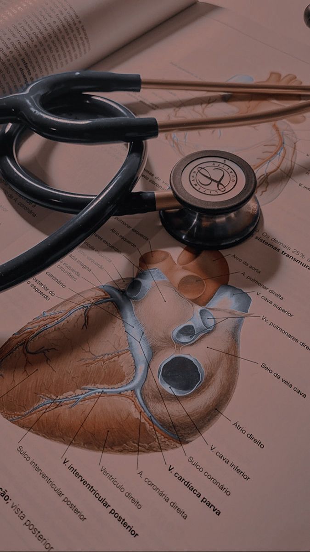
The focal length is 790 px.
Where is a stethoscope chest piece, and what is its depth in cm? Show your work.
Location: (213, 200)
Opposite edges: (203, 248), (222, 152)
Span in pixels = sqrt((222 - 203)^2 + (248 - 152)^2) = 98 px
True span: about 4.2 cm
Depth = focal length * true span / span in pixels = 790 * 4.2 / 98 = 33.9 cm
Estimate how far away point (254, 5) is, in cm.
45.8
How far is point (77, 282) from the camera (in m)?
0.33
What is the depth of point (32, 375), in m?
0.31
